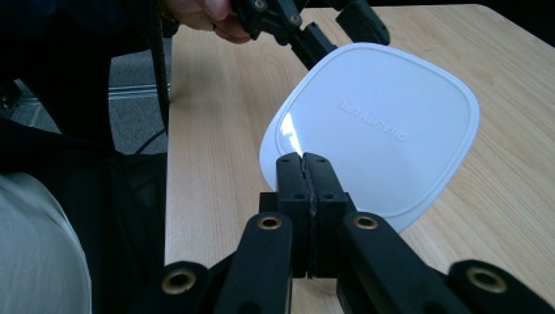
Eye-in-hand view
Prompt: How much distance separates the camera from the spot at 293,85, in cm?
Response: 35.5

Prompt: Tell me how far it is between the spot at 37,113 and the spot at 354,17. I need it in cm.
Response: 148.6

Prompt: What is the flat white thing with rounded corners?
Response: A plastic lid, it seems

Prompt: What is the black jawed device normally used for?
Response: It is used for gripping and holding objects.

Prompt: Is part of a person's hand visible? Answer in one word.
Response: Yes

